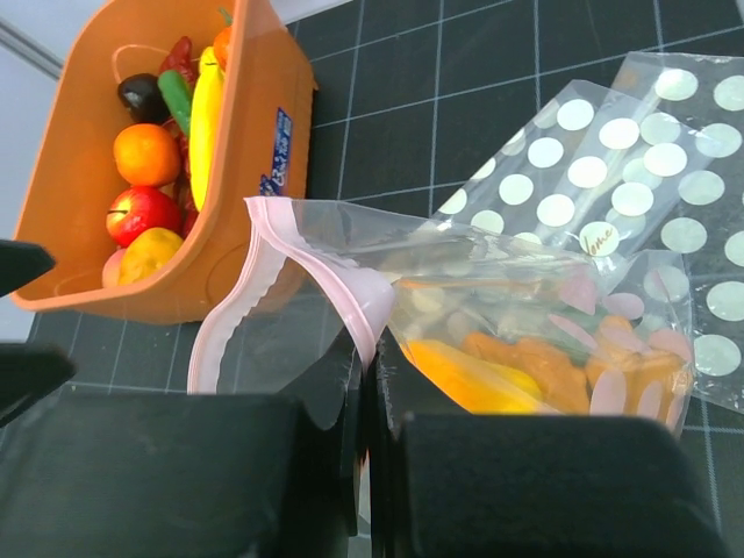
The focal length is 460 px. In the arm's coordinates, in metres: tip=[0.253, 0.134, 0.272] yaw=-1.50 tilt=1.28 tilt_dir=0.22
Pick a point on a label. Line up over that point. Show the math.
Label: pixel (272, 185)
Where the gripper would land: (514, 405)
Offset right in the image ≈ -0.184 m
Offset up in the image ≈ 0.202 m
Image right, in the arm's axes = (cos(yaw), sin(yaw)) = (cos(-1.50), sin(-1.50)) = (0.071, -0.997)
Image up, in the arm's axes = (-sin(yaw), cos(yaw)) = (0.997, 0.071)
Move = offset right * image right + offset up * image up = -0.184 * (0.071, -0.997) + 0.202 * (0.997, 0.071) = (0.188, 0.198) m
Target = tip + move = (0.253, 0.134) + (0.188, 0.198) = (0.441, 0.332) m
Length of the move = sqrt(0.188^2 + 0.198^2) = 0.273 m
Lined up before the move (within 0.02 m)? 0.273 >= 0.02, so no
